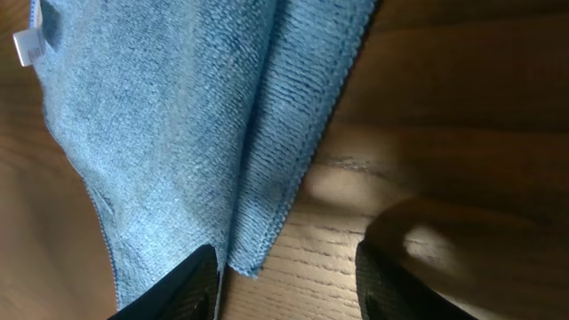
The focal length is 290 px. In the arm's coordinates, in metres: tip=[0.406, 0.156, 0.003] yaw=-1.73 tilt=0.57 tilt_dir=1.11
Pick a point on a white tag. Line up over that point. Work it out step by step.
White tag: pixel (28, 38)
Where the gripper would land: (302, 243)
Error right in the image ≈ -0.168 m
Error up in the image ≈ 0.081 m
Image right, in the arm's axes = (cos(yaw), sin(yaw)) = (cos(-1.73), sin(-1.73)) = (-0.159, -0.987)
Image up, in the arm's axes = (-sin(yaw), cos(yaw)) = (0.987, -0.159)
Move = error right · image right + error up · image up = -0.168 · (-0.159, -0.987) + 0.081 · (0.987, -0.159) = (0.107, 0.153) m
Goal = tip + move = (0.406, 0.156) + (0.107, 0.153) = (0.513, 0.309) m
Distance to move = √(0.107² + 0.153²) = 0.187 m
Lined up already (within 0.02 m)? 0.187 ≥ 0.02, so no
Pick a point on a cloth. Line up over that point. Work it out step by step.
Cloth: pixel (192, 84)
Where the gripper would land: (302, 243)
Error right in the image ≈ -0.030 m
Error up in the image ≈ 0.057 m
Image right, in the arm's axes = (cos(yaw), sin(yaw)) = (cos(-1.73), sin(-1.73)) = (-0.159, -0.987)
Image up, in the arm's axes = (-sin(yaw), cos(yaw)) = (0.987, -0.159)
Move = error right · image right + error up · image up = -0.030 · (-0.159, -0.987) + 0.057 · (0.987, -0.159) = (0.061, 0.021) m
Goal = tip + move = (0.406, 0.156) + (0.061, 0.021) = (0.467, 0.177) m
Distance to move = √(0.061² + 0.021²) = 0.065 m
Lined up already (within 0.02 m)? 0.065 ≥ 0.02, so no
